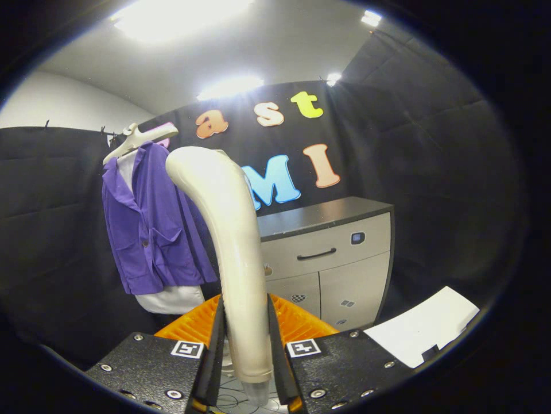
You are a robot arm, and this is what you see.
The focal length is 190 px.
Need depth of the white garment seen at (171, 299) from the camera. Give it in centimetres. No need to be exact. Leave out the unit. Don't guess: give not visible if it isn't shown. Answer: 51
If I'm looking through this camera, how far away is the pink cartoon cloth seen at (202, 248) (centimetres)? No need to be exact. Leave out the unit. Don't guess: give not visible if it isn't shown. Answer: not visible
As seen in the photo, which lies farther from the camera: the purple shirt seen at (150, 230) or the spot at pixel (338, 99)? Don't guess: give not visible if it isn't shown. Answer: spot at pixel (338, 99)
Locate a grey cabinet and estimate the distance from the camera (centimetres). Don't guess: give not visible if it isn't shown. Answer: (330, 259), 52 cm
